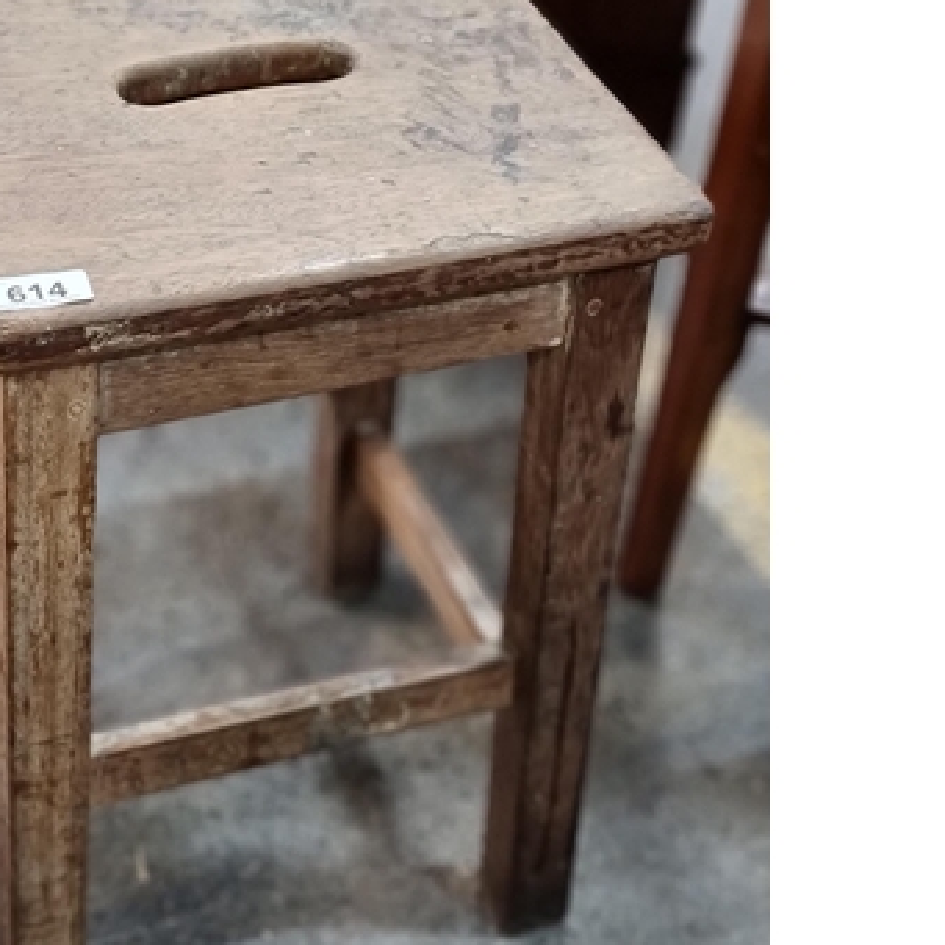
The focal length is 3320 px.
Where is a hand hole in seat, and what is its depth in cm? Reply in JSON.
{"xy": [234, 70], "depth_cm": 143.0}
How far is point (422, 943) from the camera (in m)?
1.612
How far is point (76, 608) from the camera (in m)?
1.368
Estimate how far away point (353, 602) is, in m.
1.809
